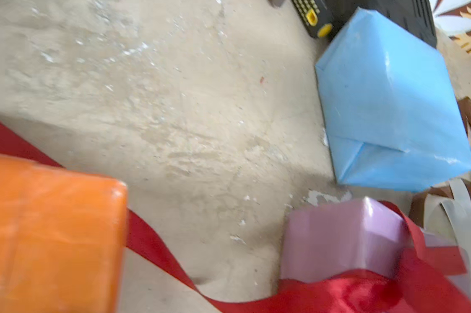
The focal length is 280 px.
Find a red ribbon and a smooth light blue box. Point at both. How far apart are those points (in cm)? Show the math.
Red ribbon: at (417, 297), depth ≈ 14.3 cm
Smooth light blue box: at (390, 107), depth ≈ 23.7 cm
Difference in the image plane ≈ 12.2 cm
Depth difference = 23.7 − 14.3 = 9.4 cm
Distance = √(difference in the image plane² + depth difference²) = √(12.2² + 9.4²) = 15.4 cm
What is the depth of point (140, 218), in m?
0.174
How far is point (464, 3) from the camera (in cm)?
58.0
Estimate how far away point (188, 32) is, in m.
0.236
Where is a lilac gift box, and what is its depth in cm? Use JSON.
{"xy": [353, 234], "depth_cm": 17.5}
